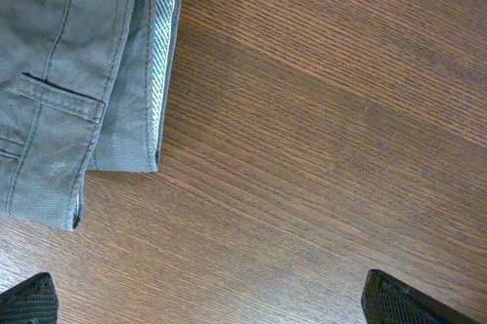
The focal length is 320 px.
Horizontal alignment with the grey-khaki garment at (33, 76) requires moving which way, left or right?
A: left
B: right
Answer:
A
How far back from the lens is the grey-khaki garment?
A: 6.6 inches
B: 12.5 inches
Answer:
A
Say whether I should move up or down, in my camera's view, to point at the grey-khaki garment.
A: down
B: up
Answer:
B
